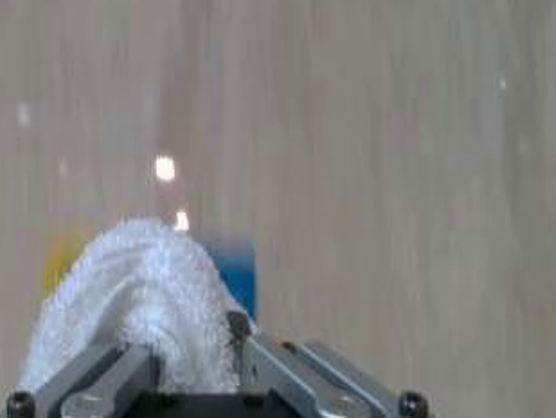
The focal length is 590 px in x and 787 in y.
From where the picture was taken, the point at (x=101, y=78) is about 33.4 centimetres away.
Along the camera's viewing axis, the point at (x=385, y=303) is 33.7 centimetres out.
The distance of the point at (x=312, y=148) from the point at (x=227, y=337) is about 16.9 centimetres.
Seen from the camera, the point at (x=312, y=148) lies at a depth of 34.4 centimetres.
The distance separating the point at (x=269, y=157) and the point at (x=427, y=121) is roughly 9.2 centimetres.
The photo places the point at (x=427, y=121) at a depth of 35.4 centimetres.
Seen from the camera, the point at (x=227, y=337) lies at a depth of 18.9 centimetres.
